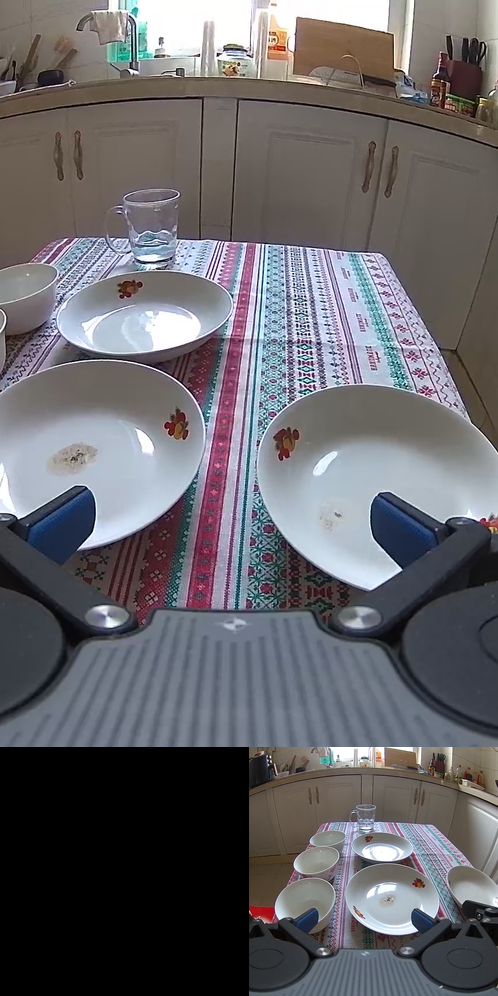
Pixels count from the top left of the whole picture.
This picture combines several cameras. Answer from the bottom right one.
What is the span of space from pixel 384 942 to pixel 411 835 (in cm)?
45.6

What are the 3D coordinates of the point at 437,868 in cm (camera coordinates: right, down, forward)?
(18.7, -1.0, 39.1)

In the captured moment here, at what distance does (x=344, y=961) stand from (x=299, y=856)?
13.05 inches

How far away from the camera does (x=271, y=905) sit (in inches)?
35.01

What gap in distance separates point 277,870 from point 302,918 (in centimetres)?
141.8

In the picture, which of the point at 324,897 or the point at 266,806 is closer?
the point at 324,897

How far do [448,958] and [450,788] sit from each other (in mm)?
1344

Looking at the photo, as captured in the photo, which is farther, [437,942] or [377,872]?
[377,872]

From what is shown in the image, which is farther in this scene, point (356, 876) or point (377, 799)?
point (377, 799)

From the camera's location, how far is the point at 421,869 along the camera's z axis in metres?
0.382

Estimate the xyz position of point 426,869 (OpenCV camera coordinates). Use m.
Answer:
(0.148, -0.005, 0.382)

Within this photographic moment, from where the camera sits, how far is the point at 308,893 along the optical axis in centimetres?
25.7

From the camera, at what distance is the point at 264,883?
3.436 feet

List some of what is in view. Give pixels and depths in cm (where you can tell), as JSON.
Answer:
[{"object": "clean plate", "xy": [382, 848], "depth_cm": 44.8}, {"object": "large soiled plate", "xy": [391, 898], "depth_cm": 29.1}, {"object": "glass mug", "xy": [366, 817]}]

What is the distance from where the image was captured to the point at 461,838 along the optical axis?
3.469 ft

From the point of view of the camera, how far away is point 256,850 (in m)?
1.150

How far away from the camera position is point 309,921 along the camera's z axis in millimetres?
114

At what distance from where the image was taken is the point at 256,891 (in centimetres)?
96.3
